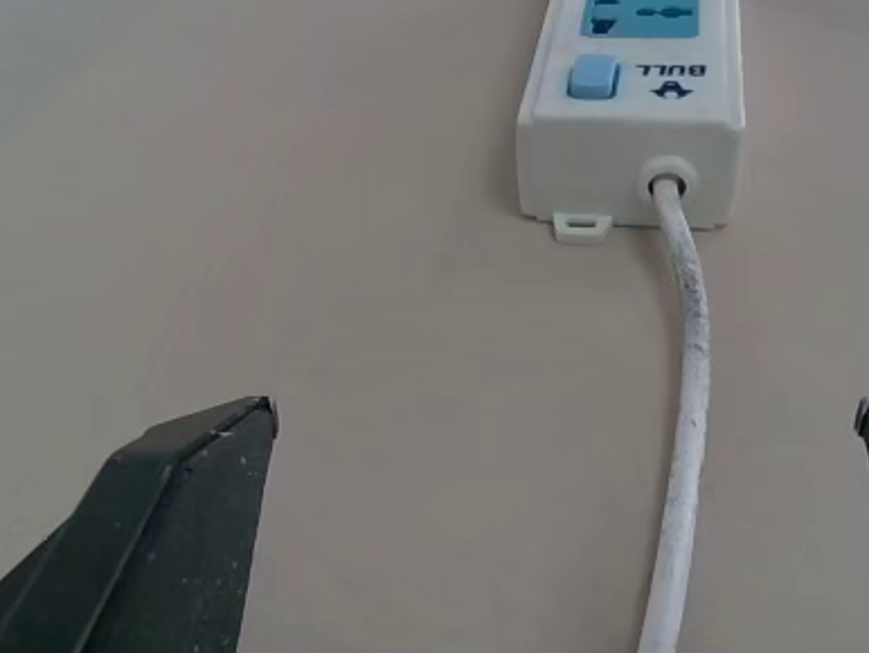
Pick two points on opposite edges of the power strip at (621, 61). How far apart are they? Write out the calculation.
Physical span ≈ 5.4 cm
Edge pixels: (534, 61), (739, 61)
Span in the image = 739 - 534 = 205 px
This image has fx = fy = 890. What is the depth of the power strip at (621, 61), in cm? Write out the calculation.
Depth = focal length · physical span / span in the image = 890 · 5.4 / 205 = 23.4 cm
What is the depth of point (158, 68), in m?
0.33
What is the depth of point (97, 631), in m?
0.06
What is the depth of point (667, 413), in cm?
19.3
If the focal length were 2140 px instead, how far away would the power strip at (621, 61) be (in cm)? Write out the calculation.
Depth = focal length · physical span / span in the image = 2140 · 5.4 / 205 = 56.4 cm
